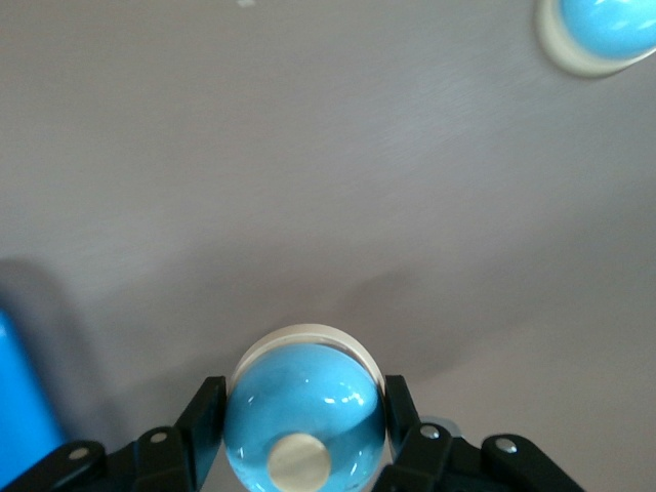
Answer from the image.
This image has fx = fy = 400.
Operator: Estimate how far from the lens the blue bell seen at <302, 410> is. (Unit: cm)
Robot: 12.4cm
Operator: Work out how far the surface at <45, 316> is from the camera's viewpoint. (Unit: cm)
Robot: 22.8cm
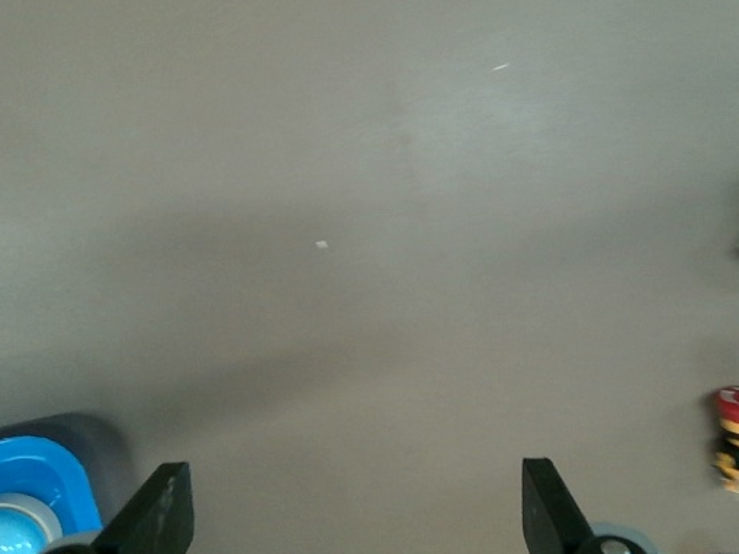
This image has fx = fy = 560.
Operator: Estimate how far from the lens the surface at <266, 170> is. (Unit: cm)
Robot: 36.9cm
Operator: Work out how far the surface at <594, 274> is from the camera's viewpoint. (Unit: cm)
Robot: 39.5cm
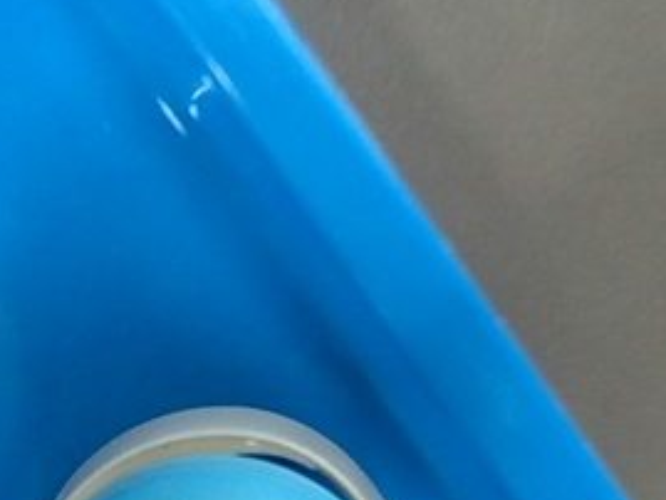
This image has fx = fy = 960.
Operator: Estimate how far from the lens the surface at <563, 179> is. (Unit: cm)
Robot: 17.9cm
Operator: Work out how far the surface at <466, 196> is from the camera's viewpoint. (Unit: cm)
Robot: 17.9cm
